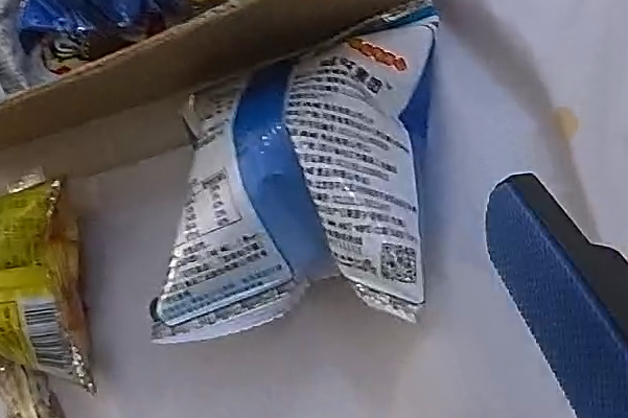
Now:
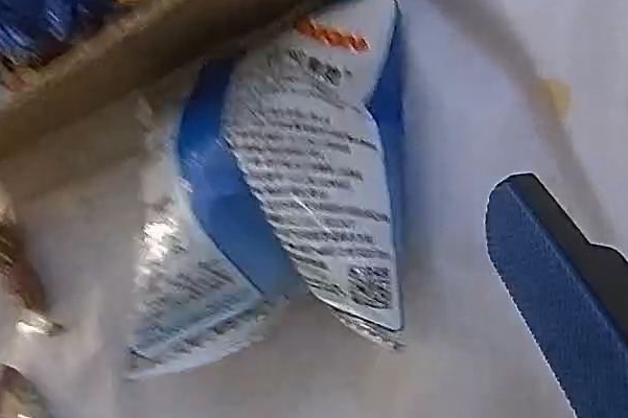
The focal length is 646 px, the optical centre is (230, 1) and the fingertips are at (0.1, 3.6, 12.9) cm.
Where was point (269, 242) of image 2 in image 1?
[308, 220]
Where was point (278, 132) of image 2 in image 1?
[330, 123]
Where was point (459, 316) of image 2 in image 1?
[462, 310]
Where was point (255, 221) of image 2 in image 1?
[300, 199]
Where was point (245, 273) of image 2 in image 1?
[280, 248]
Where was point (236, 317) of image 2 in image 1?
[264, 291]
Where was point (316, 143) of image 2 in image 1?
[361, 138]
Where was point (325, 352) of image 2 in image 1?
[334, 338]
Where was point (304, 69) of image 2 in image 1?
[353, 76]
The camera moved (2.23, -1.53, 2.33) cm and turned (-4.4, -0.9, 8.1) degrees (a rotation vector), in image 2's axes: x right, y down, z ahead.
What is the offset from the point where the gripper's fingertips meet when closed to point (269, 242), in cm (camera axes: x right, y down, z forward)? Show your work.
Match in image 1: (308, 220)
Lens distortion: small
Corrected for the turn = (308, 220) rotated by (4.4, 0.9, -8.1) degrees = (343, 153)
Parallax in y = 153 − 242 = -89 px
Pixels from centre = 153 − 1 = 152 px
Depth = (focal length × move down − pixels from centre × move ahead) / parallax = (646 × (-1.53) − 152 × 2.33) / (-89) = (-988.38 − 354.16) / (-89) = -1342.54 / (-89) = 15.1 cm
Right of the camera ≈ 1.0 cm
Down from the camera ≈ 5.9 cm
From the fingertips = (right, down, depth) − fingertips = (1.0, 5.9, 15.1) − (0.1, 3.6, 12.9) = (0.9, 2.3, 2.2) cm
Between the fingers? no
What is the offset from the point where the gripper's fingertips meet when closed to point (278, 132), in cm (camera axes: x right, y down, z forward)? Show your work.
Match in image 1: (330, 123)
Lens distortion: small
Corrected for the turn = (330, 123) rotated by (4.4, 0.9, -8.1) degrees = (352, 57)
Parallax in y = 57 − 132 = -75 px
Pixels from centre = 57 − 1 = 56 px
Depth = (focal length × move down − pixels from centre × move ahead) / parallax = (646 × (-1.53) − 56 × 2.33) / (-75) = (-988.38 − 130.48) / (-75) = -1118.86 / (-75) = 14.9 cm
Right of the camera = (x − centre x) × depth / focal length = (278 − 230) × 14.9 / 646 = 1.1 cm
Down from the camera = (y − centre y) × depth / focal length = (132 − 1) × 14.9 / 646 = 3.0 cm
From the fingertips = (right, down, depth) − fingertips = (1.1, 3.0, 14.9) − (0.1, 3.6, 12.9) = (1.0, -0.6, 2.0) cm
Between the fingers? no
